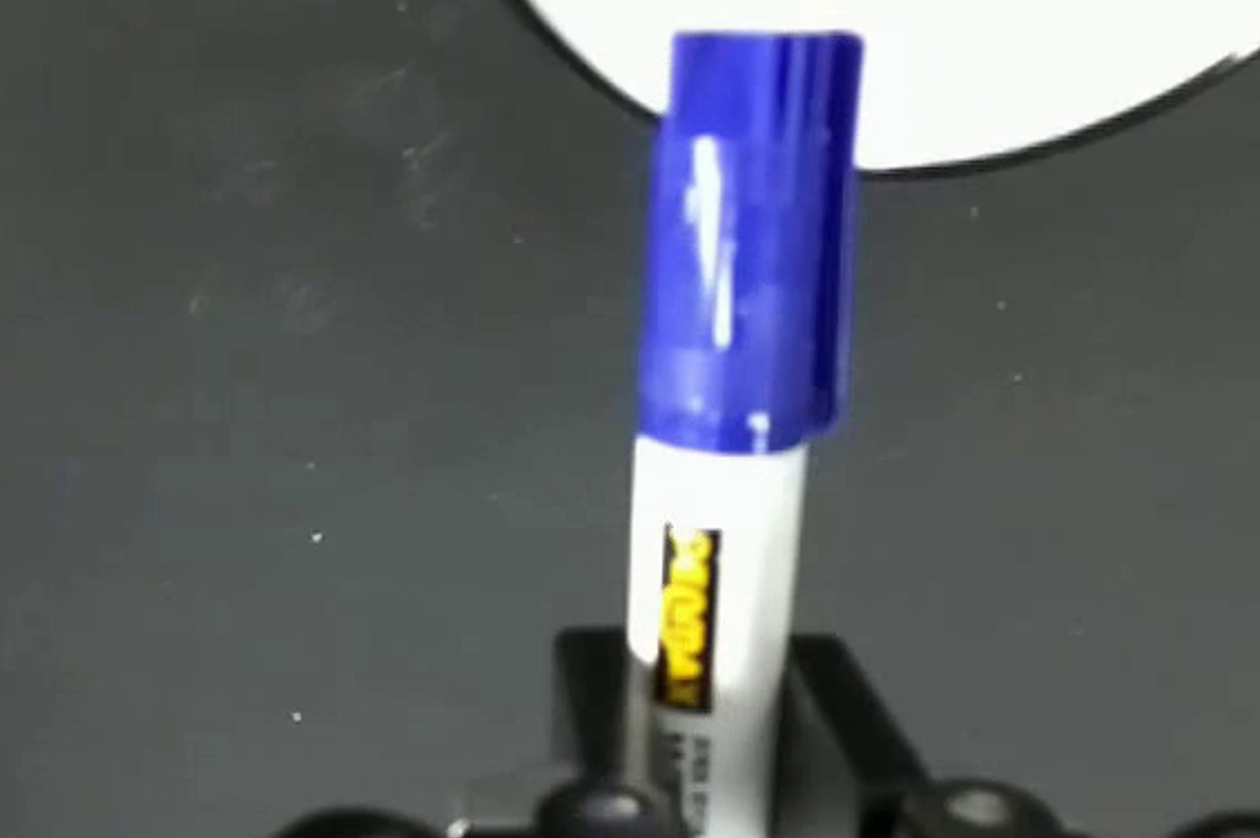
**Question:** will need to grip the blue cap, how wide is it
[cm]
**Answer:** 1.7 cm.

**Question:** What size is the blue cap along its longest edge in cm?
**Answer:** 3.6 cm.

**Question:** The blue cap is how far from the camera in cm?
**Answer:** 14.2 cm.

